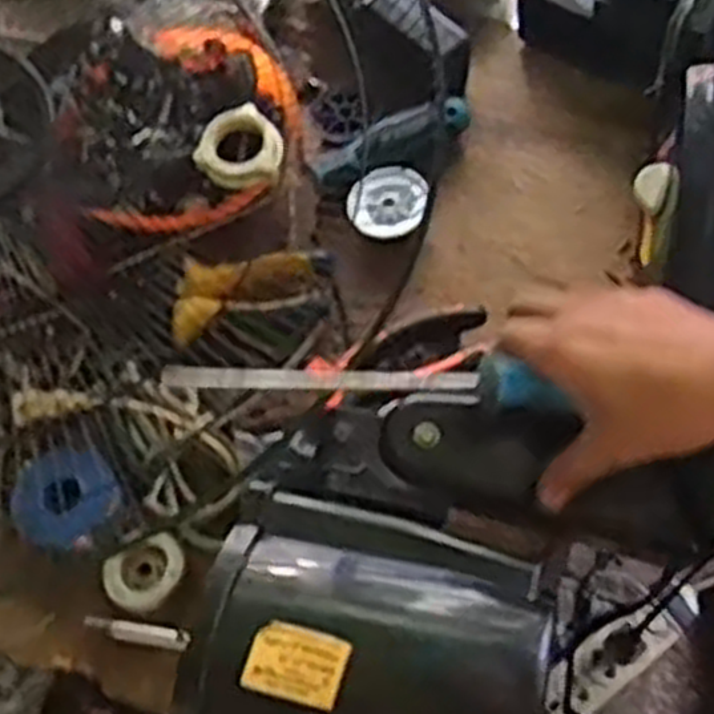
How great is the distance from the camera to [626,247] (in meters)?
0.64

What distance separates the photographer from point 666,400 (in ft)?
1.49

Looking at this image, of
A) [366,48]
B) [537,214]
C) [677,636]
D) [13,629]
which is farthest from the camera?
[677,636]

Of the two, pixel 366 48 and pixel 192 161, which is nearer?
pixel 192 161

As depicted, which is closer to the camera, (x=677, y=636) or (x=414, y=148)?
(x=414, y=148)

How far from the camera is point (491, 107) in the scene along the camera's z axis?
718 mm

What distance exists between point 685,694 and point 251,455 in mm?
438

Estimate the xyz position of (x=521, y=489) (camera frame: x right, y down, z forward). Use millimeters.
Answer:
(84, 67, 530)

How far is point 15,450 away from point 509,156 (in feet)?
1.15

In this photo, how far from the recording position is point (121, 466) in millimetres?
626

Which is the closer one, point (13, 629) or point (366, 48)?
point (13, 629)

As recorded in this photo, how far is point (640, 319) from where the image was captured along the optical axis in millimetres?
463

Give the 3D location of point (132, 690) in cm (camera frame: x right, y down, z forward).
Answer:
(-11.4, 17.5, 59.6)

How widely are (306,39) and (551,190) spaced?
21.2cm

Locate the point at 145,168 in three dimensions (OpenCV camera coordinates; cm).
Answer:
(-12.5, -11.6, 66.7)

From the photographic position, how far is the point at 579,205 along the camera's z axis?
2.231 feet

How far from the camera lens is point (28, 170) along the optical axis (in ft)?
2.25

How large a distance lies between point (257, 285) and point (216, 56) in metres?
0.17

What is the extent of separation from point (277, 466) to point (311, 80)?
29.4 centimetres

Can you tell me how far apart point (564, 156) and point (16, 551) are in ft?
1.35

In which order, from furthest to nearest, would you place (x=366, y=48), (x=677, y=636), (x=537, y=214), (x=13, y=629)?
1. (x=677, y=636)
2. (x=366, y=48)
3. (x=537, y=214)
4. (x=13, y=629)

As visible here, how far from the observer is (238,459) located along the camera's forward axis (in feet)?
2.00

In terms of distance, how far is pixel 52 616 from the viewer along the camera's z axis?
0.62 metres
